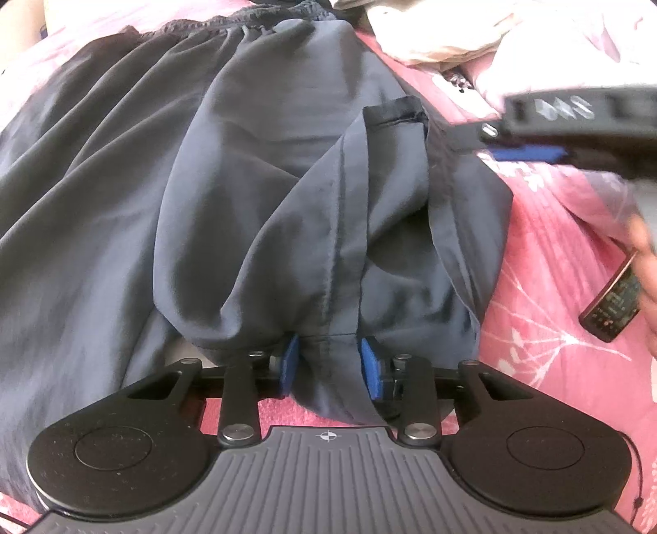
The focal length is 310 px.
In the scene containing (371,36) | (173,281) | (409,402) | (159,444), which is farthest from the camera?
(371,36)

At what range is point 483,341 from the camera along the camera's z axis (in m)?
0.21

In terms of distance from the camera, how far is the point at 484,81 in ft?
1.06

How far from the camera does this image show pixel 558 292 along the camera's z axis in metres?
0.25

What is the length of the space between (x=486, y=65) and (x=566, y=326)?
34.5cm

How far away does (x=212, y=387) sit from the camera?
0.284ft

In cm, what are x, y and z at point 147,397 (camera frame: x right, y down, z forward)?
(-5.3, 3.6, 7.2)

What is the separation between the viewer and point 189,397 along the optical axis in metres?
0.07

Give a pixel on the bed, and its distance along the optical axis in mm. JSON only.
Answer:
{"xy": [554, 267], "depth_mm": 261}

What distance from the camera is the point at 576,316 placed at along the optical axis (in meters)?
0.24

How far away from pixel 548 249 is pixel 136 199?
0.37 metres

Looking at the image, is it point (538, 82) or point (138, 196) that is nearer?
point (138, 196)

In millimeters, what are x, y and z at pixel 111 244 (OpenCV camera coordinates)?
(-130, -16, 150)

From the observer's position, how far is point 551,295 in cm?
24.6

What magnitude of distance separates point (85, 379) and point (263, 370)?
0.399ft

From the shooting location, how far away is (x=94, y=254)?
149 mm

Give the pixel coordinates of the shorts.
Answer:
(246, 185)

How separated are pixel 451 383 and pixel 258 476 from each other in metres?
0.06

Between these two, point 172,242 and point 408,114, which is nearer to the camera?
point 172,242
